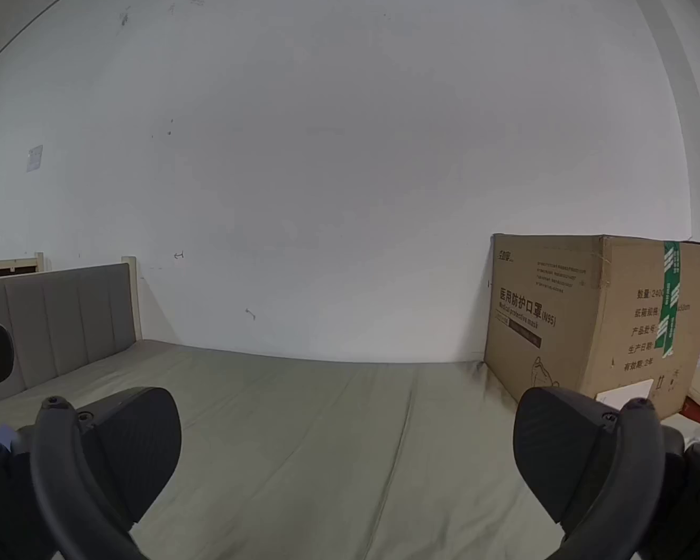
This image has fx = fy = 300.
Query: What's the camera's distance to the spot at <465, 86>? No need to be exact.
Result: 98 cm
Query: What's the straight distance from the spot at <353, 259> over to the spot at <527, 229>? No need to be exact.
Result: 70 cm
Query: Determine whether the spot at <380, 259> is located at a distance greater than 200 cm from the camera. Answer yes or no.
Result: no
